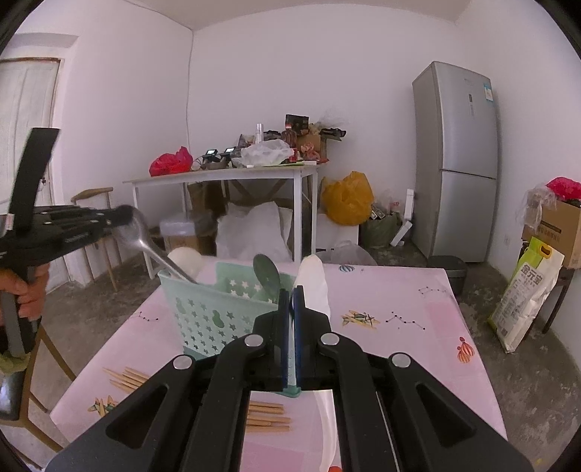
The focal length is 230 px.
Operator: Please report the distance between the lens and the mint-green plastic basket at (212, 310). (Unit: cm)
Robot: 23.2 centimeters.
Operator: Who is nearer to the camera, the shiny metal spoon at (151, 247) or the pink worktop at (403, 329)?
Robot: The shiny metal spoon.
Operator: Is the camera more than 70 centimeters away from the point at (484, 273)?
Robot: Yes.
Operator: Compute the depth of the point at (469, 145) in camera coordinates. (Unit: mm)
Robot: 1231 millimeters.
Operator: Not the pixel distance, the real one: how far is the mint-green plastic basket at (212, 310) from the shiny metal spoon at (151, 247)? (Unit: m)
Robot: 0.104 meters.
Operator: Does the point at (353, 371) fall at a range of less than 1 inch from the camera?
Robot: No.
